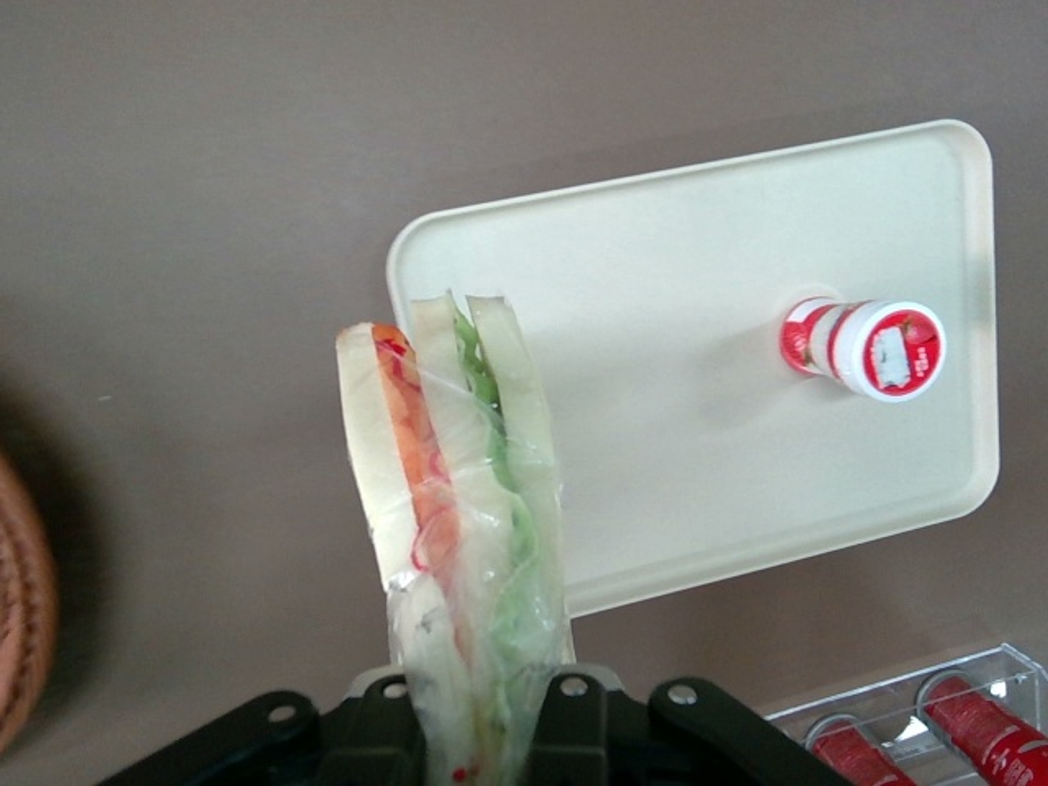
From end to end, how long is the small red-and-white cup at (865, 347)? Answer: 92mm, roughly.
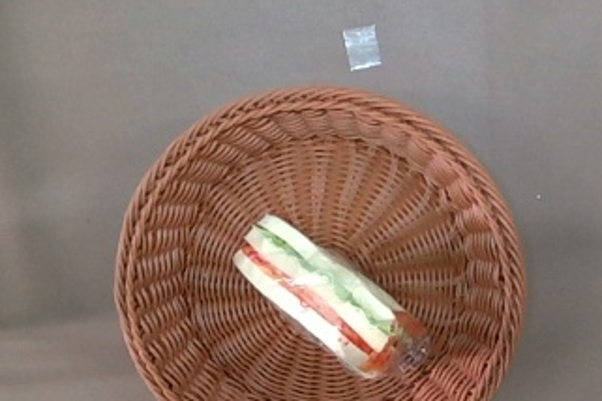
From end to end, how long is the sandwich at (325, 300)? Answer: 169mm, roughly.
